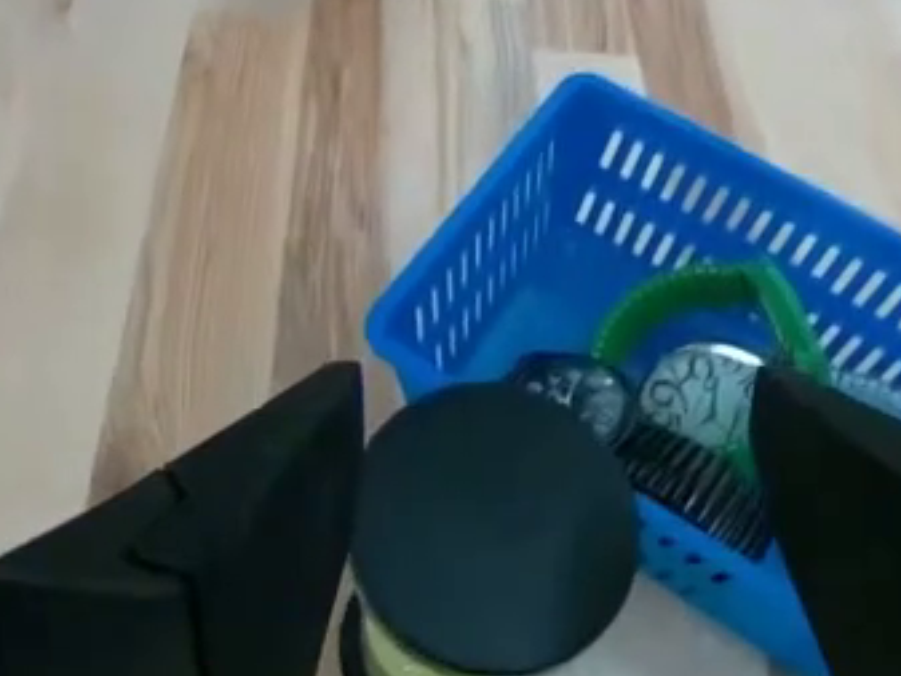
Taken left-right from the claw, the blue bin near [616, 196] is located 3 cm to the right.
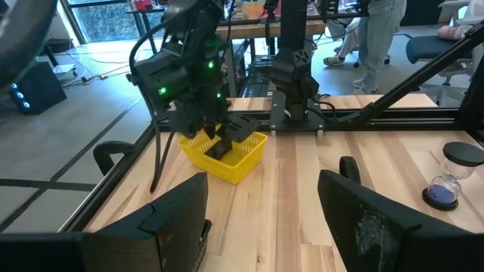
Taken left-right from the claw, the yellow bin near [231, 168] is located 3 cm to the left.
